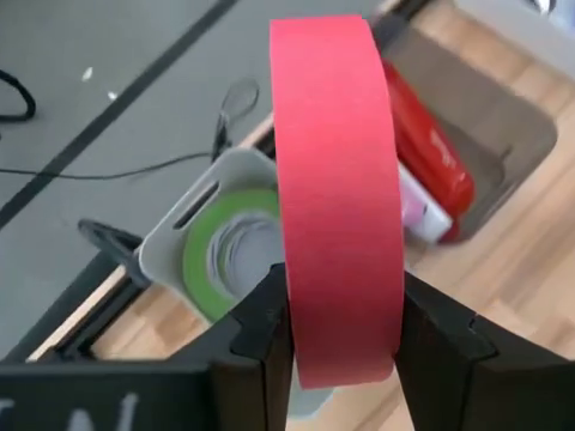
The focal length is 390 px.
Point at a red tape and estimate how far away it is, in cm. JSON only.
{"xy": [333, 180], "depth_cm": 7.9}
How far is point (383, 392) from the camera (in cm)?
34.0
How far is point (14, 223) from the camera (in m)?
1.442
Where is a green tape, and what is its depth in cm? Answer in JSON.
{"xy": [225, 244], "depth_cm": 35.7}
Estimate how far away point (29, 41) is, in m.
1.674
